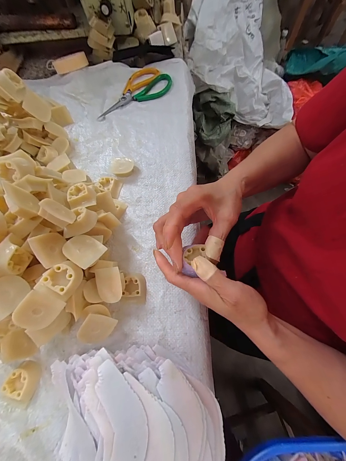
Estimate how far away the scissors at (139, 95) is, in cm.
44.7
